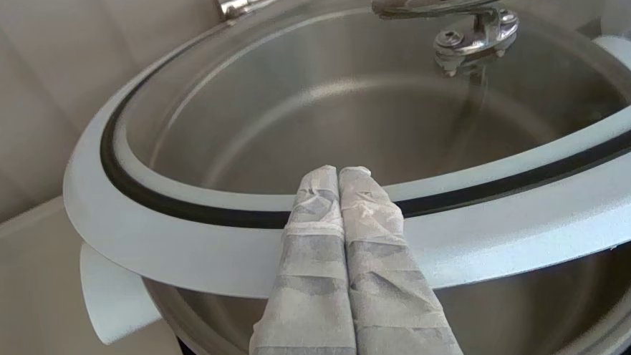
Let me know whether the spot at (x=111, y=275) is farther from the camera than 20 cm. yes
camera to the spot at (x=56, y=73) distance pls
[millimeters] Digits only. 374
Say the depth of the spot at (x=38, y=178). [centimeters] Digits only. 42.8
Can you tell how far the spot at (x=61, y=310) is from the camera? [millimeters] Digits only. 376
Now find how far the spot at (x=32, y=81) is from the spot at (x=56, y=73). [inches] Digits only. 0.7
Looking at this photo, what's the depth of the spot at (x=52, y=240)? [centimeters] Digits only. 42.1
